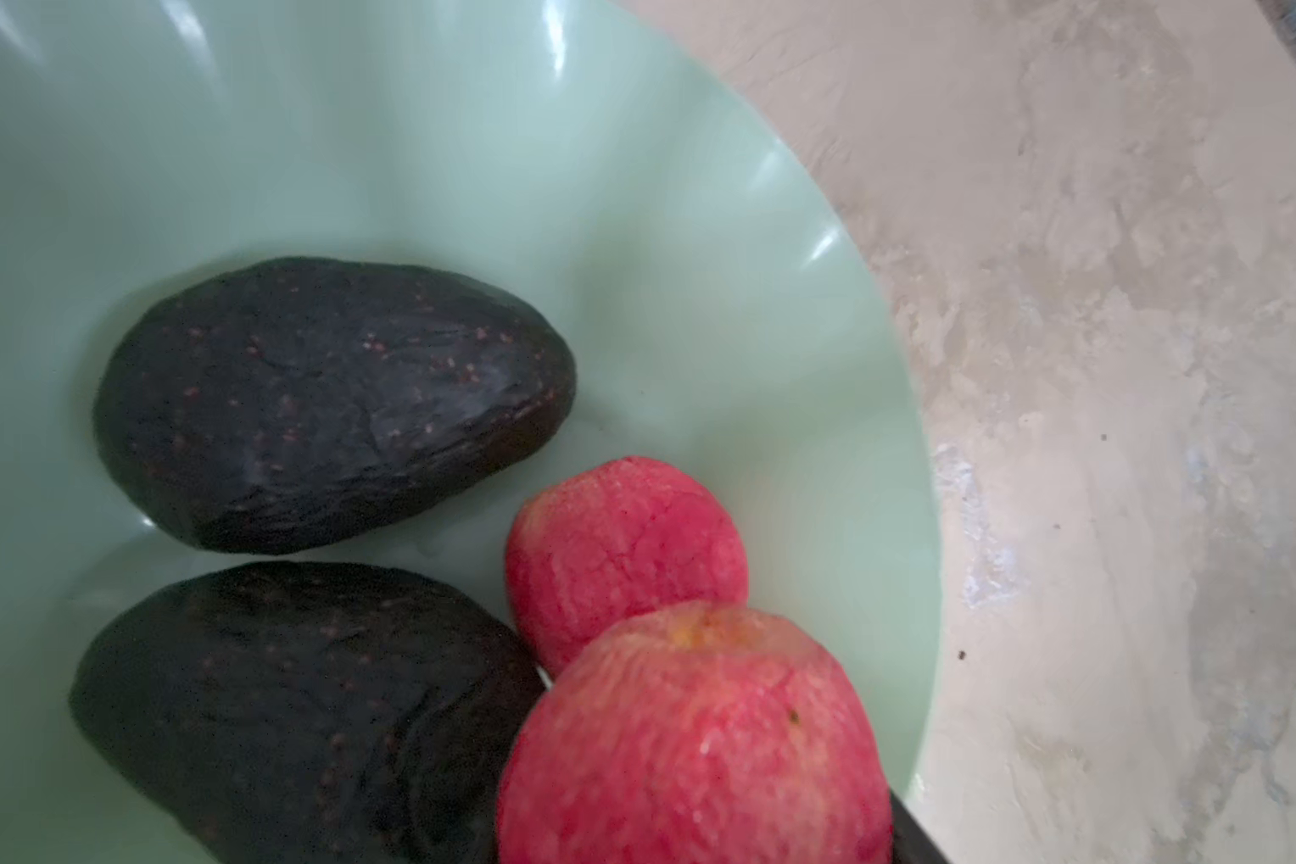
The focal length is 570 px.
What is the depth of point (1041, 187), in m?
0.232
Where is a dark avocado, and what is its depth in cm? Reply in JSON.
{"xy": [315, 393], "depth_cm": 10.8}
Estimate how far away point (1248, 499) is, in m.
0.241
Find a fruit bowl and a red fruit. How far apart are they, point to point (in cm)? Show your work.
Fruit bowl: pixel (139, 146), depth ≈ 10.7 cm
Red fruit: pixel (694, 796), depth ≈ 6.7 cm
Difference across the image ≈ 14.0 cm
Depth difference = 10.7 - 6.7 = 4.0 cm
Total distance = √(difference across the image² + depth difference²) = √(14.0² + 4.0²) = 14.6 cm
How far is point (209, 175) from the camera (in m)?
0.115
